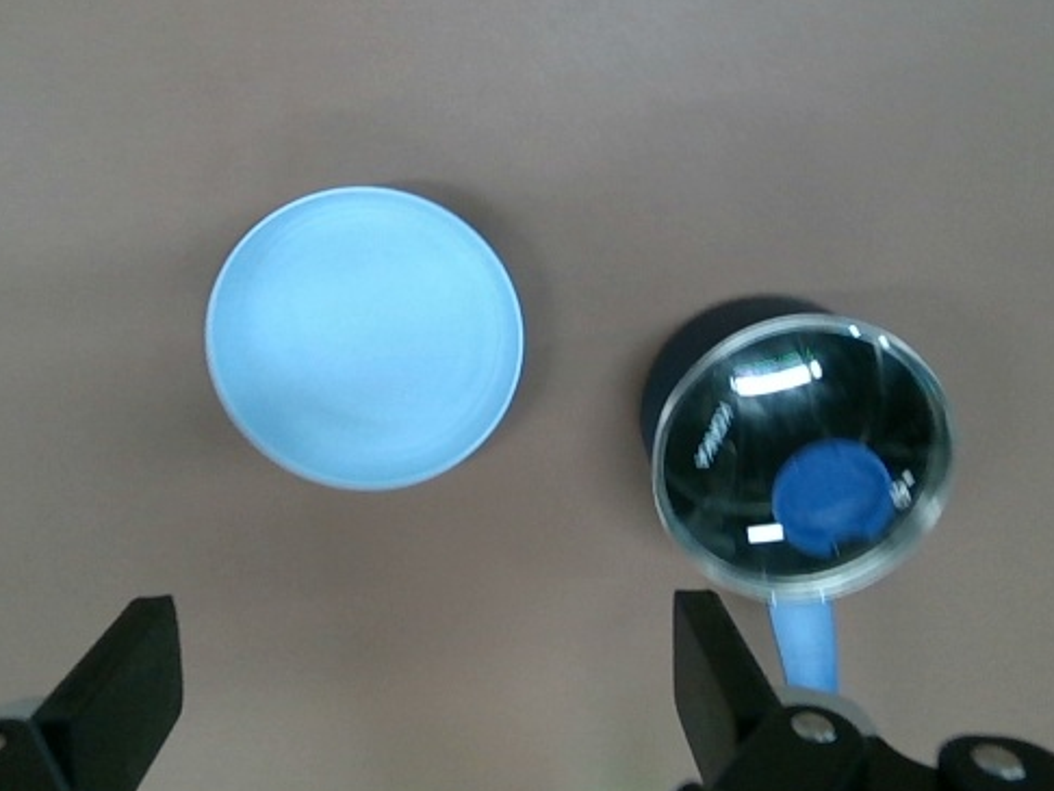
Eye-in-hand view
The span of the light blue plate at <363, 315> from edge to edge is 8 in.
